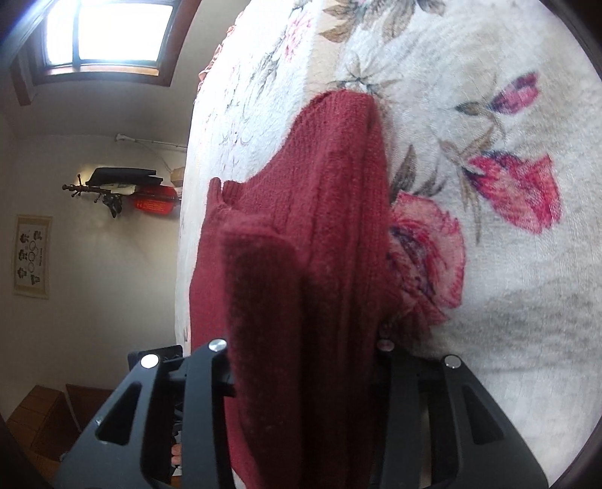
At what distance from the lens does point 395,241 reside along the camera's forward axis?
9.1 centimetres

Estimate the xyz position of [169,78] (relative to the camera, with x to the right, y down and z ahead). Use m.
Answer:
(-1.161, -1.473, 1.383)

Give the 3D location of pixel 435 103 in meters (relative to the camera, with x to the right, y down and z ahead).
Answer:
(0.055, -0.059, 0.071)

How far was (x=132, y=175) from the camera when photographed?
1624 mm

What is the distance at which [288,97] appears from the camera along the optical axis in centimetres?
21.3

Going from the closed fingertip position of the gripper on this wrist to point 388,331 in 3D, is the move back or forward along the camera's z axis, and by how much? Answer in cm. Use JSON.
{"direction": "back", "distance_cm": 3.8}

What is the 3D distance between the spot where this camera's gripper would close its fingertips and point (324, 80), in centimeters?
17.1

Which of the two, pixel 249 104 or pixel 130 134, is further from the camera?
pixel 130 134

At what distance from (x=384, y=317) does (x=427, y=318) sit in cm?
1.9

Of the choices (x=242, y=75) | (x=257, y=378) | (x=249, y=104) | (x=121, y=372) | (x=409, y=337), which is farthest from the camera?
(x=121, y=372)

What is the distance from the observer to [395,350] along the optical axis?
7.7 cm

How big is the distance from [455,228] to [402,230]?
25 mm

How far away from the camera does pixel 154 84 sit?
139.0 cm

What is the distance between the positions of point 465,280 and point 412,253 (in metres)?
0.026

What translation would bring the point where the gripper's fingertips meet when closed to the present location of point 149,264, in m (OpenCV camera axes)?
(-1.678, 0.158, 2.025)

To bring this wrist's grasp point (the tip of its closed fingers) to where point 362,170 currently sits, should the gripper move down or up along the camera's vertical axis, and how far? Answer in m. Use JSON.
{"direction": "up", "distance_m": 0.070}

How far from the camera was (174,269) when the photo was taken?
2319 mm

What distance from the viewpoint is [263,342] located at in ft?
0.212

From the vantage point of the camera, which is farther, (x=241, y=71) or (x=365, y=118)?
(x=241, y=71)

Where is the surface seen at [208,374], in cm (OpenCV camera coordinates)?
(-3.1, 4.3, 6.5)

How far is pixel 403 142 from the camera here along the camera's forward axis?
0.090 metres

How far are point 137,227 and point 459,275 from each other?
2.753 meters

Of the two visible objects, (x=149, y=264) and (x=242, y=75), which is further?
(x=149, y=264)

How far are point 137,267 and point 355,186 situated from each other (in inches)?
106.04

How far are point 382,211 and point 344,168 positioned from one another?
25 millimetres

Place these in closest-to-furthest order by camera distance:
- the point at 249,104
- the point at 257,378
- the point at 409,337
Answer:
the point at 257,378 → the point at 409,337 → the point at 249,104

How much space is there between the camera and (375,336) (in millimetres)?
82
